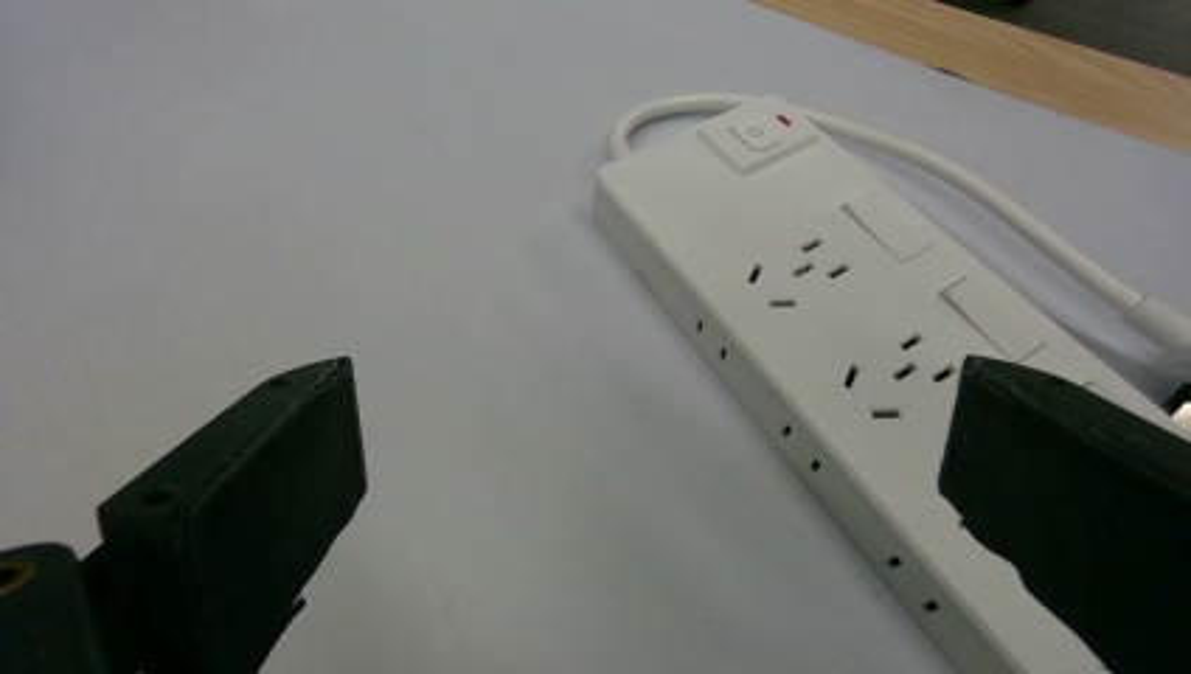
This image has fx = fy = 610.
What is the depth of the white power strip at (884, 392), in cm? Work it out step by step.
Physical size ~ 8.8 cm
Opposite edges: (795, 465), (1011, 291)
Apparent size = sqrt((1011 - 795)**2 + (465 - 291)**2) = 277 px
Depth = focal length * physical size / apparent size = 610 * 8.8 / 277 = 19.4 cm
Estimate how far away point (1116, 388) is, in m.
0.171
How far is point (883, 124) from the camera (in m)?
0.271
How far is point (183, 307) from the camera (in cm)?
22.9
